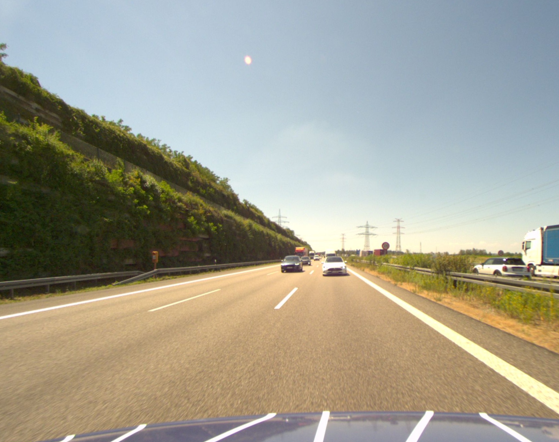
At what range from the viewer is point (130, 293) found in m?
16.3

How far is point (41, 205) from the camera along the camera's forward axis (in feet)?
63.7

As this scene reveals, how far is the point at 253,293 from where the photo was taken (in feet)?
45.4

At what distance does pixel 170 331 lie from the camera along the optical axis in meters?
7.33

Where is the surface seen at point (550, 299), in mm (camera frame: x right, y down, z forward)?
(6121, 1725, 5860)

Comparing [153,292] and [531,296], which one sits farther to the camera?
[153,292]

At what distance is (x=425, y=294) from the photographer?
11.2 m

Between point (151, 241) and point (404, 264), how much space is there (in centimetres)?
2155

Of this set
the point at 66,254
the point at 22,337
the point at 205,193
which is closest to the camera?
the point at 22,337

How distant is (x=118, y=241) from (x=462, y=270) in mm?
23886

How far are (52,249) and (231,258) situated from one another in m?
31.5

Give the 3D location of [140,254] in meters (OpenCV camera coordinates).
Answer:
(-11.10, 3.00, 27.30)

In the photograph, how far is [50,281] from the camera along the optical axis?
52.7ft

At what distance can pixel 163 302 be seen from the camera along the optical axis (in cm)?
1237

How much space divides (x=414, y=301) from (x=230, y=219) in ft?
158

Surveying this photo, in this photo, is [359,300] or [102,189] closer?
[359,300]

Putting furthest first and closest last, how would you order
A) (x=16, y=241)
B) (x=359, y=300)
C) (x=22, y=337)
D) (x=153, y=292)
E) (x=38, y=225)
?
(x=38, y=225), (x=16, y=241), (x=153, y=292), (x=359, y=300), (x=22, y=337)

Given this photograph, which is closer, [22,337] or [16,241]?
[22,337]

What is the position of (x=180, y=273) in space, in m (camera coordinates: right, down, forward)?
(-9.34, 5.29, 31.57)

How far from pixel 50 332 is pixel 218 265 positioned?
1103 inches

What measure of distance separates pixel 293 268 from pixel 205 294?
15284mm

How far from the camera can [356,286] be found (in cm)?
1474

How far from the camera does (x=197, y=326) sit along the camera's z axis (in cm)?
768
